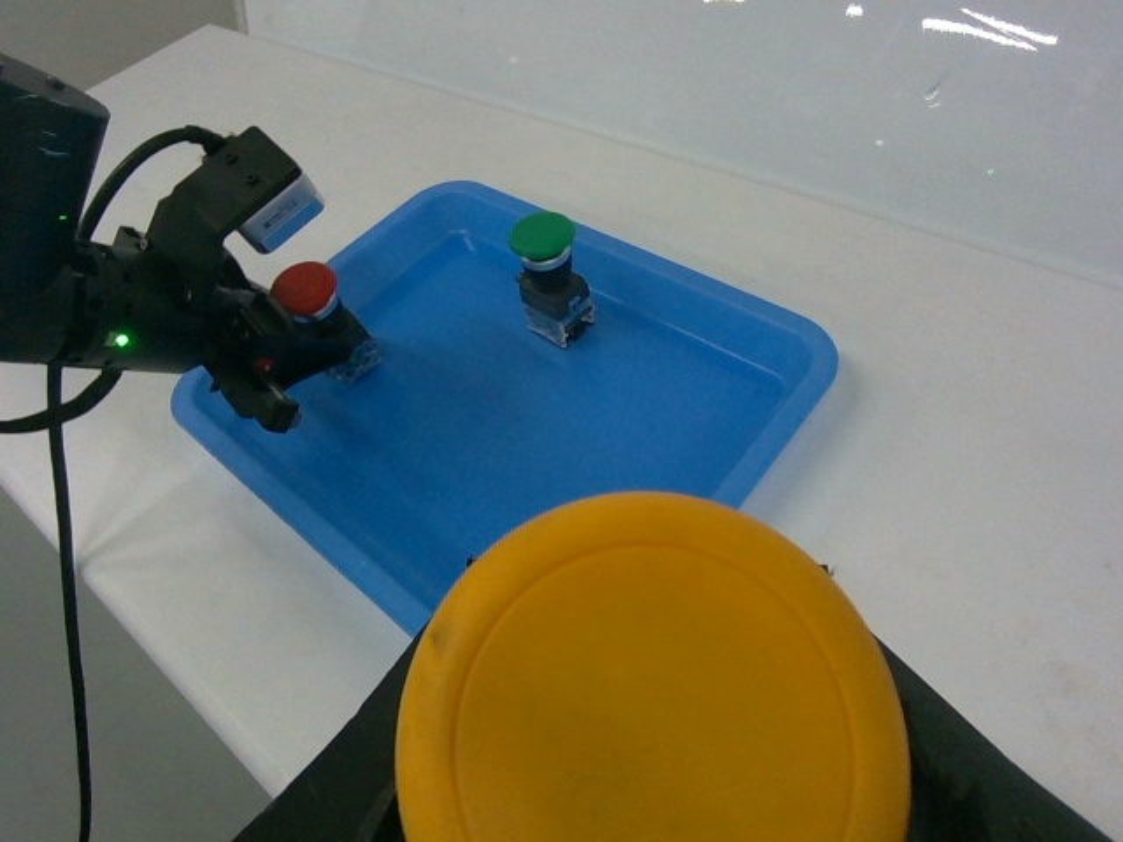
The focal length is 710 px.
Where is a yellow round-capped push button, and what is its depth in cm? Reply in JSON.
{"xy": [644, 670], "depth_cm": 6.2}
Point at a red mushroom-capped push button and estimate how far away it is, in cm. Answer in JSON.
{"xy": [306, 285], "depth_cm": 38.9}
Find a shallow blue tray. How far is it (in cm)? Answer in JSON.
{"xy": [481, 425], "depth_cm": 40.5}
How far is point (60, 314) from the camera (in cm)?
27.7
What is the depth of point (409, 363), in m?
0.444
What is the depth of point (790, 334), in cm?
37.9
